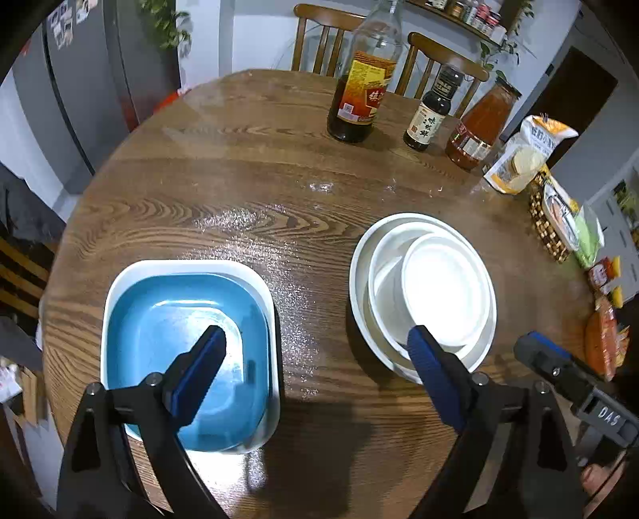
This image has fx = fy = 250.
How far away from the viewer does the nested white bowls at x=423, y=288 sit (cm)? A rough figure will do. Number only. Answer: 16
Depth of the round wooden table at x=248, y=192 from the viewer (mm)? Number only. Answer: 248
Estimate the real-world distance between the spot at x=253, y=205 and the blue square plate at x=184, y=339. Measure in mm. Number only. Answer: 148
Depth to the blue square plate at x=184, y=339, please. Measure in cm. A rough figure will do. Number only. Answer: 16
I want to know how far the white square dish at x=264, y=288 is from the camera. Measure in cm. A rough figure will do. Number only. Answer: 18
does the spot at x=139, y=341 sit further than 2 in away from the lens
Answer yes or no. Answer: Yes.
